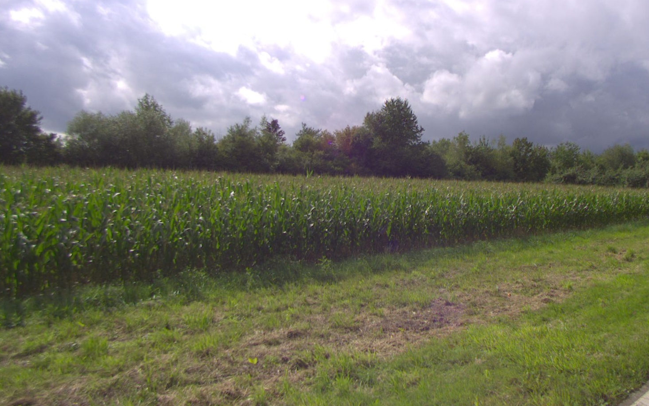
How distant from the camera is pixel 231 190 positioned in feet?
30.6

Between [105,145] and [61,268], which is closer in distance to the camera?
[61,268]

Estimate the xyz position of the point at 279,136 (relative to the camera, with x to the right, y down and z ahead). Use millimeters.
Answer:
(-7376, -10632, 73347)

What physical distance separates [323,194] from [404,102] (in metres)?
56.8

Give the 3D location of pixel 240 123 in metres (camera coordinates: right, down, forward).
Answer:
(-12.11, -11.18, 64.91)

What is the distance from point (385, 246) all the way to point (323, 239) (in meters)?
2.43

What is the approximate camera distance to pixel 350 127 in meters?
69.1

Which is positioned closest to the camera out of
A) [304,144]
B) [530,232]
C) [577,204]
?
[530,232]

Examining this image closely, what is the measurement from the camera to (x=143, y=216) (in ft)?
29.6

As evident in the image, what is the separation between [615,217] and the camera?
19.8 meters

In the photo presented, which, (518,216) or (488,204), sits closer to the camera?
(488,204)

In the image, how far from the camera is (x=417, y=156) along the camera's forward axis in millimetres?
59983

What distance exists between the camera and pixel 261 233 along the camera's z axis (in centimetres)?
903

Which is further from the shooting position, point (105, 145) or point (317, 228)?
point (105, 145)

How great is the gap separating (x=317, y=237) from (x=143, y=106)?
5584cm

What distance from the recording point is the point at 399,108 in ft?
211

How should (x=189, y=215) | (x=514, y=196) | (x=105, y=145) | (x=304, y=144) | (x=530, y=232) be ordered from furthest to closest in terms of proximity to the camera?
(x=304, y=144), (x=105, y=145), (x=530, y=232), (x=514, y=196), (x=189, y=215)

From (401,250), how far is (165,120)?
5561 cm

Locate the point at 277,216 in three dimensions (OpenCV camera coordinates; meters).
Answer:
(-0.98, 0.27, 9.45)

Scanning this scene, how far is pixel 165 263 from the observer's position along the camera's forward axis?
26.2ft

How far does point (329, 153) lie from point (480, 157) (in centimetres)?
2792

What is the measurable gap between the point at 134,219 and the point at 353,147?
58.6 m

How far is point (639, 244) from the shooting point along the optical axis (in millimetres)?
12552
